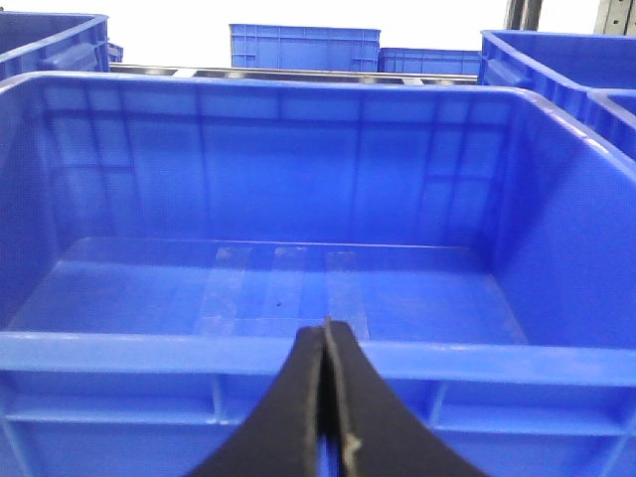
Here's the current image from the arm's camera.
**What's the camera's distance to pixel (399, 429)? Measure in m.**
Roughly 0.072 m.

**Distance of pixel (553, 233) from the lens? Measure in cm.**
34.0 cm from the camera.

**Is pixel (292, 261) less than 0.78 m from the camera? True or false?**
True

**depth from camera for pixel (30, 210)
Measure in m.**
That's 0.386 m.

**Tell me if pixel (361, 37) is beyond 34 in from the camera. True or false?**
True

